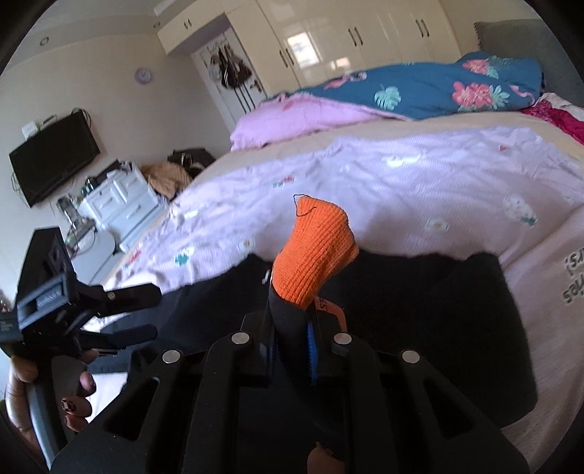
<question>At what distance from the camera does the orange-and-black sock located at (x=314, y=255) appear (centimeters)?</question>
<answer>Around 9.1 cm.</answer>
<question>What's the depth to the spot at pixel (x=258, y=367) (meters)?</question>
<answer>Around 0.067 m.</answer>
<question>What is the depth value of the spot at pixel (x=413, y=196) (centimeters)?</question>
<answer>Around 31.3 cm.</answer>
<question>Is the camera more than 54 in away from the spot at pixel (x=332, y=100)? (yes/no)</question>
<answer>No.</answer>
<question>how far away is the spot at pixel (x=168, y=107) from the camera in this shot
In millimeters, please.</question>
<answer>Around 2042 mm.</answer>
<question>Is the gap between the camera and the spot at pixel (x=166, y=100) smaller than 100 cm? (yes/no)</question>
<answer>No.</answer>
